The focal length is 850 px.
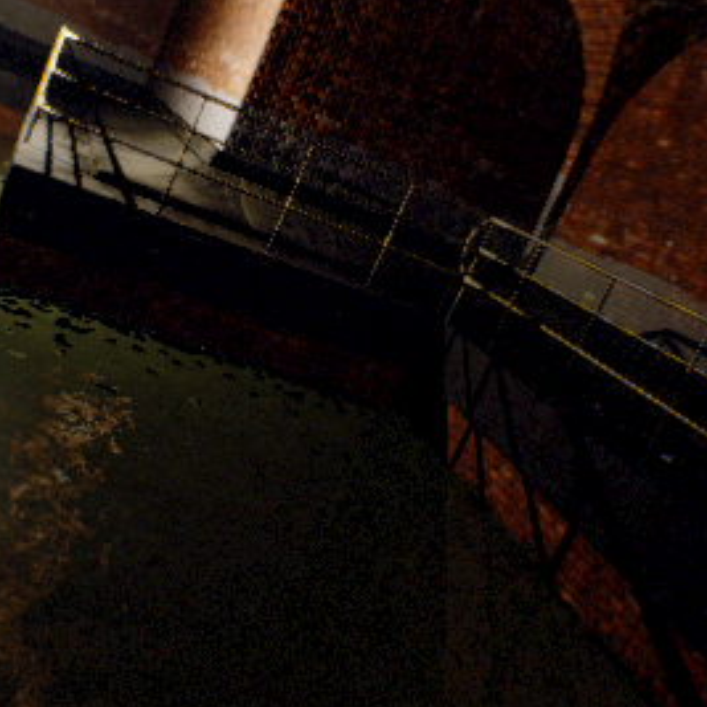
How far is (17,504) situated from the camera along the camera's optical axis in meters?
9.15

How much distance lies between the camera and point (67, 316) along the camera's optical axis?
8551mm

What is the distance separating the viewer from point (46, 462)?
29.8 ft

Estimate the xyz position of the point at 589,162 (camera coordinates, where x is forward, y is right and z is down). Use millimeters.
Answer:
(12167, 3362, -2816)

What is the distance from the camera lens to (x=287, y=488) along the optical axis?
10.2 meters

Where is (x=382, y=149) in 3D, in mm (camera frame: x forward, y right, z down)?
(11344, 369, -2837)

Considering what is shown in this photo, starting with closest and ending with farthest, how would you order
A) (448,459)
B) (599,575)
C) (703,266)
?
(599,575), (448,459), (703,266)

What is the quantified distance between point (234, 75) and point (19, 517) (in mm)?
6238

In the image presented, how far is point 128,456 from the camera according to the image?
9368mm

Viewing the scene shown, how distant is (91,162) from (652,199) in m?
7.03

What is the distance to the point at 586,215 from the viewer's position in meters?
11.9

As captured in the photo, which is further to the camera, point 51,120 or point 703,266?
point 51,120

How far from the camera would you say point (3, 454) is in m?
8.89

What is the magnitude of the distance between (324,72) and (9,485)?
625 cm

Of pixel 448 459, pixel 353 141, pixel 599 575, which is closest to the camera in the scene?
pixel 599 575

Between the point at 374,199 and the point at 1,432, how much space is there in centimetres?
567

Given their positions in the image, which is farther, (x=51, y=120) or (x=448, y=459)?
(x=51, y=120)

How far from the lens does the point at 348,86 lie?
10.9m

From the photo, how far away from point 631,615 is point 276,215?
6.13m

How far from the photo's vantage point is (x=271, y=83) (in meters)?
10.5

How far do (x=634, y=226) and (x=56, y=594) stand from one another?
324 inches

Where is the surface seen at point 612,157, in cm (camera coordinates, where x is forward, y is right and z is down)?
(1174, 357, -279)

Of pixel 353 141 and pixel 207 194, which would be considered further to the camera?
pixel 353 141
